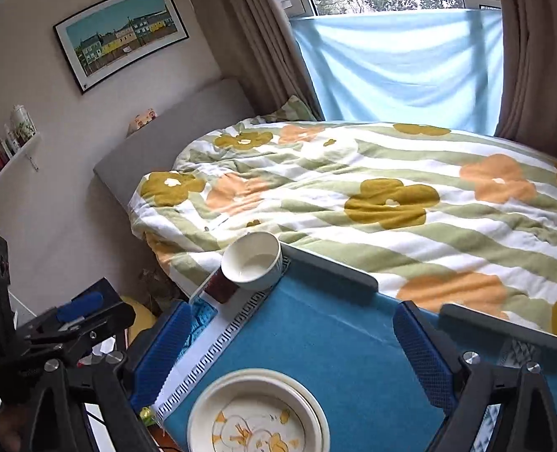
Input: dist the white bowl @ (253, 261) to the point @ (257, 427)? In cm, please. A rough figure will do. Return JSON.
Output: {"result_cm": 30}
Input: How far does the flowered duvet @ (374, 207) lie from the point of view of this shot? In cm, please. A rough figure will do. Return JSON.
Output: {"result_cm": 74}
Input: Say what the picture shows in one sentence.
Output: The picture shows a gripper's view of a bedroom, with dishes on a blue surface in front of a bed with a floral cover.
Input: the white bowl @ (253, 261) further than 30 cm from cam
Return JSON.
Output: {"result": true}
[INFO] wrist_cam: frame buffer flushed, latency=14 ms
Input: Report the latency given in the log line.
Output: The latency is 14 ms.
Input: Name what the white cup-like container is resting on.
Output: The blue surface
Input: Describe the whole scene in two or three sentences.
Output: A bed with a flower-patterned cover stands in a bedroom, below a window with a light blue cloth hung across it. In front of the bed is a blue surface holding a white cup-like container and a round white dish with a cartoon design. Black gripper parts show at the lower edges, and a framed picture hangs on the wall at the upper left.
